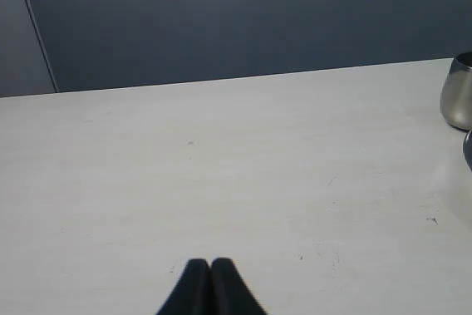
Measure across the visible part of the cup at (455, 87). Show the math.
True size ≈ 8.6 cm
Edge pixels: (455, 56), (455, 127)
Size in the image = 127 - 56 = 71 px
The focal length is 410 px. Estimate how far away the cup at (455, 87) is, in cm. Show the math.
Depth = focal length * true size / size in the image = 410 * 8.6 / 71 = 49.7 cm
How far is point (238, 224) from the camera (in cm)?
39.9
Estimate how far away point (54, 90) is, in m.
0.985
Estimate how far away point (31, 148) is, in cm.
55.7
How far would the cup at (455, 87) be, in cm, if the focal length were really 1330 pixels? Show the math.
Depth = focal length * true size / size in the image = 1330 * 8.6 / 71 = 161.1 cm
